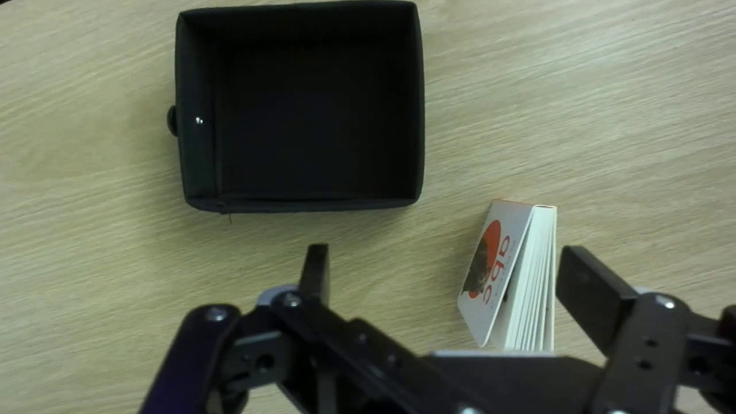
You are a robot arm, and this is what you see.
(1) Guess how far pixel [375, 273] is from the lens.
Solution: around 35.2 centimeters
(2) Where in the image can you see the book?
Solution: [495, 267]
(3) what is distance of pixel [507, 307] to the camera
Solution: around 25.2 centimeters
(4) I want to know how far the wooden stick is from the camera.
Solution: wooden stick not visible
